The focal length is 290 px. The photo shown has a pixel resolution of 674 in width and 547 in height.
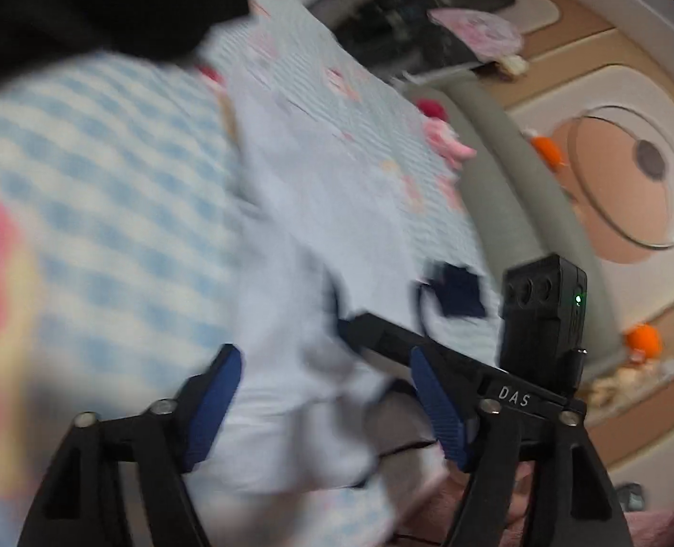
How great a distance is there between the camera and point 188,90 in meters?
0.202

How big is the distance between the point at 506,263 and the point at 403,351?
0.966 metres

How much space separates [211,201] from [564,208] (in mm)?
1234

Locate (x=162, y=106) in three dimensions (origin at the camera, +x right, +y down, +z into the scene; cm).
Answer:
(-13.1, -12.6, 16.7)

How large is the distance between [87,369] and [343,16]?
2213mm

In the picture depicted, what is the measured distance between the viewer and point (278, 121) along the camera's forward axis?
318 millimetres

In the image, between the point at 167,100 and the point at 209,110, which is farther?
the point at 209,110

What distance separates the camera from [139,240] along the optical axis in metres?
0.127

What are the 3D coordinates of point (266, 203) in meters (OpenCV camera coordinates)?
(-0.058, -0.058, 0.234)

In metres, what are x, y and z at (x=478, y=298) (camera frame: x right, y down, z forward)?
(0.338, 0.061, 0.646)

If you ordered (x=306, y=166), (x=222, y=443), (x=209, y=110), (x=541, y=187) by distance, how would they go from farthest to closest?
(x=541, y=187), (x=306, y=166), (x=209, y=110), (x=222, y=443)

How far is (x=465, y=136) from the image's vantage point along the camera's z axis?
1130 mm

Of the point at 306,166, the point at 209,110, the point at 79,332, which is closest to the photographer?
the point at 79,332

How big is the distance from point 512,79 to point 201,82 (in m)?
1.788

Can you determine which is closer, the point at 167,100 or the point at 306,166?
the point at 167,100

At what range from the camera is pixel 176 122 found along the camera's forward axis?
0.576 ft

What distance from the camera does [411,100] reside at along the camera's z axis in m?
1.294

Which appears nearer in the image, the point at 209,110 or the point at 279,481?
the point at 279,481

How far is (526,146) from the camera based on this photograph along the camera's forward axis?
40.09 inches

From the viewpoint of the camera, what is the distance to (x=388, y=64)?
71.72 inches

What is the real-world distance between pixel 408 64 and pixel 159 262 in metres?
2.454

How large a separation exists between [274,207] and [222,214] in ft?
0.199

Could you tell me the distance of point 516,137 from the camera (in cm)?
104.7
